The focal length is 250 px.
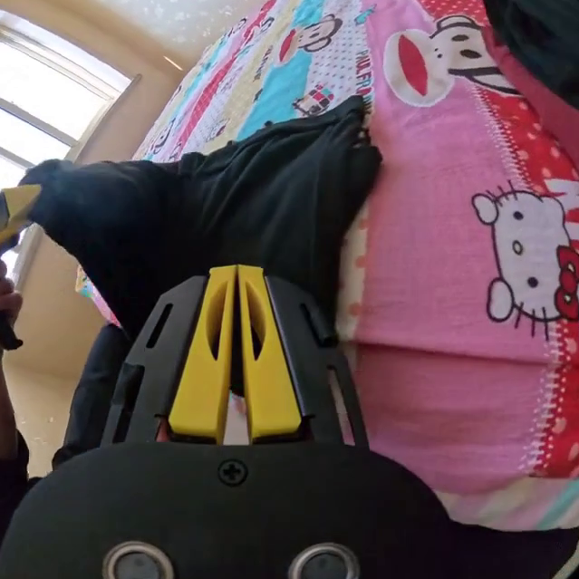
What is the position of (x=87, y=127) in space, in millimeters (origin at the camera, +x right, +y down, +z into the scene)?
(-1309, -1114, 1122)

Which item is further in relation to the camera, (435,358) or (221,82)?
(221,82)

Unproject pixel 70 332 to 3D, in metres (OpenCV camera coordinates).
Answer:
(-1.280, 0.283, 1.119)

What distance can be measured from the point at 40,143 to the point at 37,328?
119.4cm

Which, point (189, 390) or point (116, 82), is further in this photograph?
point (116, 82)

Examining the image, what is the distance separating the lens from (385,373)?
0.425 feet

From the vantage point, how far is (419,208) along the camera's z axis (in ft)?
0.49

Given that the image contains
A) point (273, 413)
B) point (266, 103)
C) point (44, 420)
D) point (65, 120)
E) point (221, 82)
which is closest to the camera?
point (273, 413)

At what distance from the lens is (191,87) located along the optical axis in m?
0.85

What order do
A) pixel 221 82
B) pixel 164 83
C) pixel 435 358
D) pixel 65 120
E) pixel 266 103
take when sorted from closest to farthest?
pixel 435 358, pixel 266 103, pixel 221 82, pixel 65 120, pixel 164 83

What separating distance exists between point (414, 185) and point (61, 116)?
2.06 m

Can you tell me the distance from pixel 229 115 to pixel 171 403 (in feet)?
1.70

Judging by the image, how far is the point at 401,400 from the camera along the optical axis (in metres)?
0.12

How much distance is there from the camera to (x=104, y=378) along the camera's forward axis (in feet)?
1.21

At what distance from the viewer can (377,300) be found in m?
0.14

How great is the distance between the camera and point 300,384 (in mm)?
72

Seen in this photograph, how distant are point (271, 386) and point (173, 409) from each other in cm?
2.8

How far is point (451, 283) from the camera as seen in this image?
12.4 cm

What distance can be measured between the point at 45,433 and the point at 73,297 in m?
0.81

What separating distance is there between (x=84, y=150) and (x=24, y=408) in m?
1.48

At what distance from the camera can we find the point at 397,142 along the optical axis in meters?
0.18

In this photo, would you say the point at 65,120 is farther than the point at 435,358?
Yes

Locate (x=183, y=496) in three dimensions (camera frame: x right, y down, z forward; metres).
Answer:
(-0.019, 0.042, 0.038)
